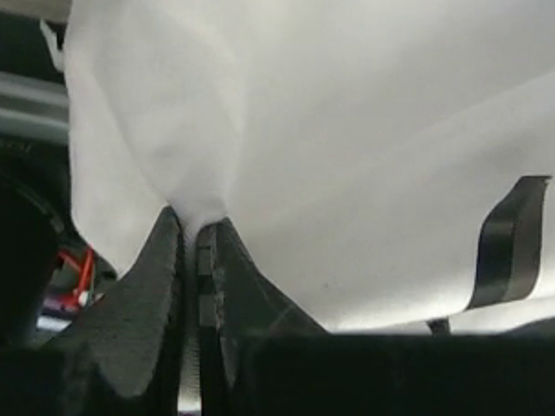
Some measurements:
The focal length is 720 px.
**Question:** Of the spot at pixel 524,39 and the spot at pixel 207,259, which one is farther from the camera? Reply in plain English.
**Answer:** Between the spot at pixel 524,39 and the spot at pixel 207,259, the one that lies farther from the camera is the spot at pixel 524,39.

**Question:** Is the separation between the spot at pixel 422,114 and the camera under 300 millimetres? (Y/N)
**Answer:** Y.

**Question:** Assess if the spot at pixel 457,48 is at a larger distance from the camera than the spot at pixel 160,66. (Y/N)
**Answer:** Y.

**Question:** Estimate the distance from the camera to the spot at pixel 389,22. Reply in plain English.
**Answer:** The depth at the spot at pixel 389,22 is 173 millimetres.

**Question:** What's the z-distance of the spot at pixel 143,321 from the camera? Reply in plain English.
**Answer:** Measured from the camera, the spot at pixel 143,321 is 88 millimetres away.

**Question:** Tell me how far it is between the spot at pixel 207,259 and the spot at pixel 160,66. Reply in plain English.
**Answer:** The 3D distance between the spot at pixel 207,259 and the spot at pixel 160,66 comes to 47 millimetres.

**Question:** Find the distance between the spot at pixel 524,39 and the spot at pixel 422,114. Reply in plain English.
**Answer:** The distance separating the spot at pixel 524,39 and the spot at pixel 422,114 is roughly 33 millimetres.

